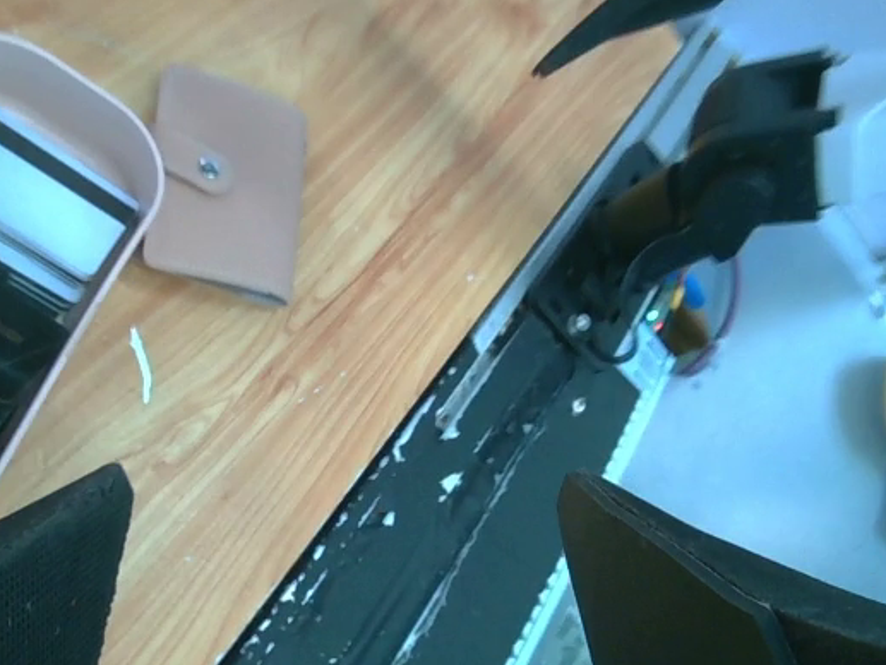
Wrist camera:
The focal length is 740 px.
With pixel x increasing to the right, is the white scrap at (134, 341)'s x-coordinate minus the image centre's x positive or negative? negative
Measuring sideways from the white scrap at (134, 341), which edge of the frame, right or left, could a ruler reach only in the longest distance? right
